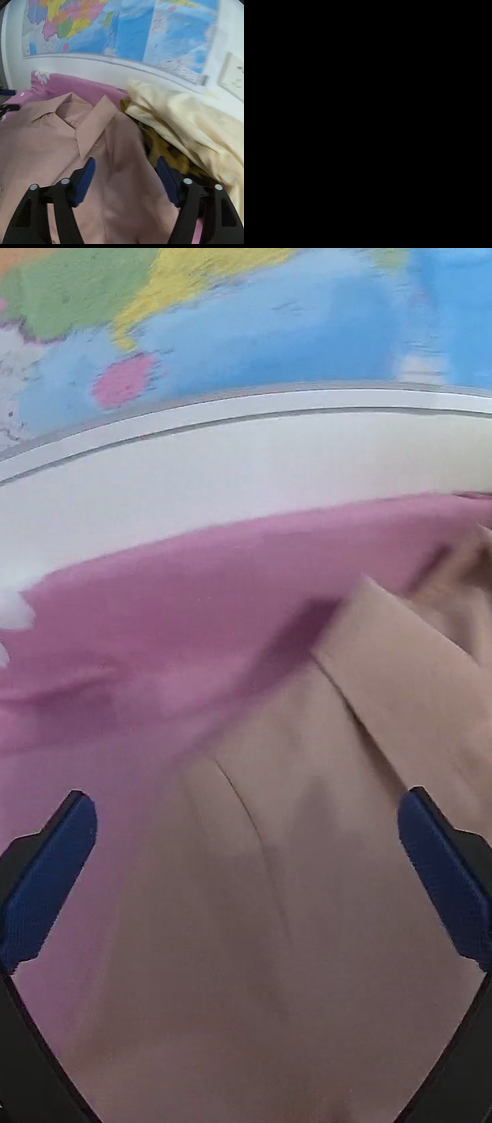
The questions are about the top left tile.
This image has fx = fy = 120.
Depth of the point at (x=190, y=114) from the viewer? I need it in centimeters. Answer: I'd estimate 13.0 centimeters.
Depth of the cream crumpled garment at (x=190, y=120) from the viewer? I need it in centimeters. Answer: I'd estimate 12.7 centimeters.
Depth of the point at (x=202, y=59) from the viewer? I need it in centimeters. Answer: I'd estimate 18.9 centimeters.
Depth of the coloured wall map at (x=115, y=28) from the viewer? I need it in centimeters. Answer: I'd estimate 22.4 centimeters.
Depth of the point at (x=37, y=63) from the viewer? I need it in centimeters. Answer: I'd estimate 38.9 centimeters.
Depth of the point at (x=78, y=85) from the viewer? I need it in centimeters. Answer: I'd estimate 34.6 centimeters.
